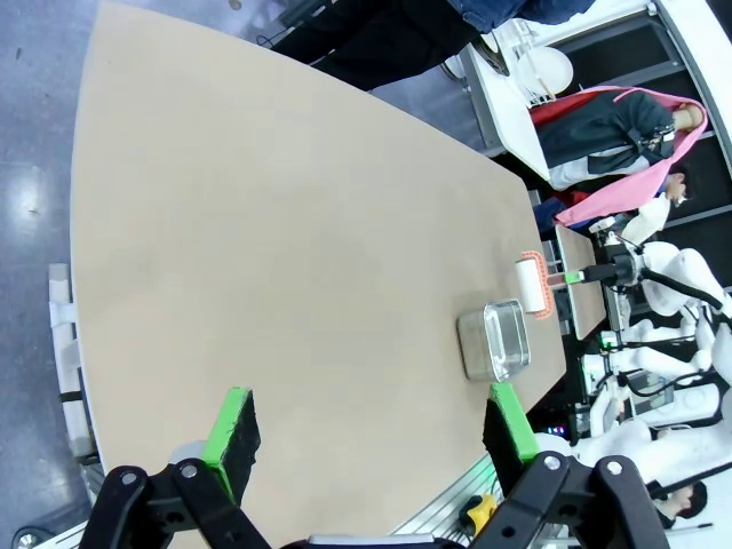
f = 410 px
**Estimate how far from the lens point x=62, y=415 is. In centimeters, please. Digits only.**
85.7

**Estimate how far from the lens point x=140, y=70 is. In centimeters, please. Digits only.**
31.3

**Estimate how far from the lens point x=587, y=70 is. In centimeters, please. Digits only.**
433.4

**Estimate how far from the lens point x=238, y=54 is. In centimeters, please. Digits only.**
41.3

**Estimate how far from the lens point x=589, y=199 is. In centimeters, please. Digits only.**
185.8

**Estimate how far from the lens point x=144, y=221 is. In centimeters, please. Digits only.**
30.0

